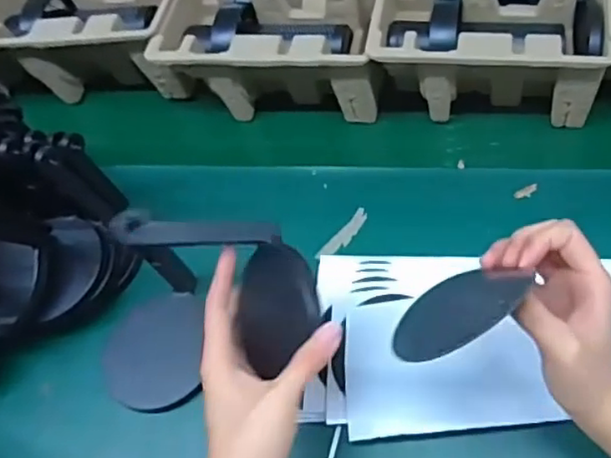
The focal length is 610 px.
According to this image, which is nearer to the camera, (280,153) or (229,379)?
(229,379)

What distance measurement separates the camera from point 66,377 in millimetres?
575

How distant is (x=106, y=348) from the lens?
0.574 m

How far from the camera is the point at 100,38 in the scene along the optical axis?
640 millimetres

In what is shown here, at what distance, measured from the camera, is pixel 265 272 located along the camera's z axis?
0.452m

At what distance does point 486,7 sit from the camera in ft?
1.863

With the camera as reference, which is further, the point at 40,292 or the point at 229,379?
the point at 40,292

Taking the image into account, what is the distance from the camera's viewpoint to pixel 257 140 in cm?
71.6

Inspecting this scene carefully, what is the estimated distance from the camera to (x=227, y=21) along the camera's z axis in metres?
0.620

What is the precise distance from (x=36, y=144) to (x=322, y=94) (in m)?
0.279

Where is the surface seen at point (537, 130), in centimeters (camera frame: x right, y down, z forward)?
(23.9, -10.1, 59.2)

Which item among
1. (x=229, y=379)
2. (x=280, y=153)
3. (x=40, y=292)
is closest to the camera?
(x=229, y=379)

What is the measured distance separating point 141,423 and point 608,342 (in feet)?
1.240

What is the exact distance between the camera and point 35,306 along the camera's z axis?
560mm

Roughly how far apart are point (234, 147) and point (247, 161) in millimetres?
23

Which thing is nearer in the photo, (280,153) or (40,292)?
(40,292)

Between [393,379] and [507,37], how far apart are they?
313 millimetres

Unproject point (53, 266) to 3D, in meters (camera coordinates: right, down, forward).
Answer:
(-0.206, 0.028, 0.571)

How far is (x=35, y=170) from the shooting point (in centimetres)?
53.9

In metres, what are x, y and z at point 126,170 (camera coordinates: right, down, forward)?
(-0.179, -0.064, 0.676)

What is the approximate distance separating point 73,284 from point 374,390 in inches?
10.98

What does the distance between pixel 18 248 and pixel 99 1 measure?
1.022ft

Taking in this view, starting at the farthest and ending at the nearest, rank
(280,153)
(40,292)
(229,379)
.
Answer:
(280,153), (40,292), (229,379)
